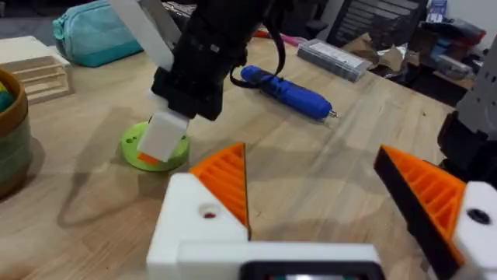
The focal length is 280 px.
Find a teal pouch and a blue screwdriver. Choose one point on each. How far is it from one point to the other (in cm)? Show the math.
Teal pouch: at (95, 41), depth: about 51.8 cm
Blue screwdriver: at (296, 96), depth: about 55.6 cm
Gap across the image: about 38.6 cm
Depth gap = 55.6 - 51.8 = 3.8 cm
Distance = sqrt(gap across the image^2 + depth gap^2) = sqrt(38.6^2 + 3.8^2) = 38.8 cm
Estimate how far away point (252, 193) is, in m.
0.377
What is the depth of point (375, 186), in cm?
44.8
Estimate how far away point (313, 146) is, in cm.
49.4
